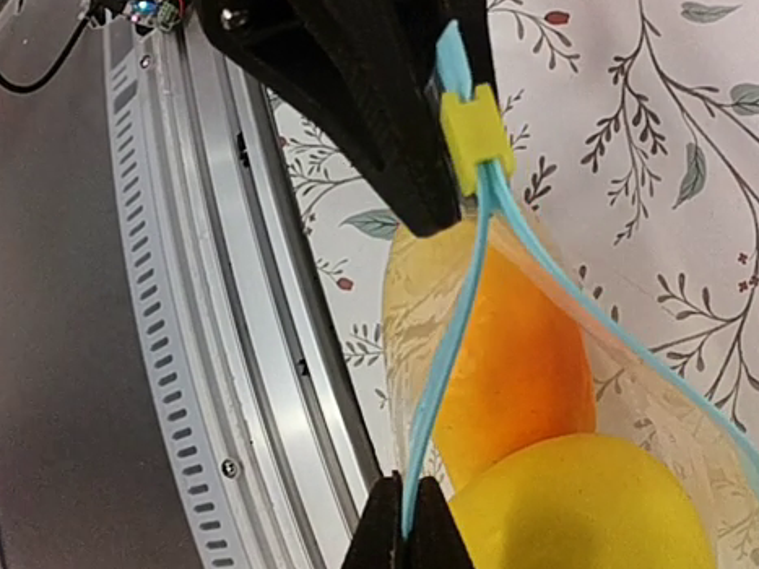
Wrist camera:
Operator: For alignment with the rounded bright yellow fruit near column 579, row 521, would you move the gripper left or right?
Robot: Right.
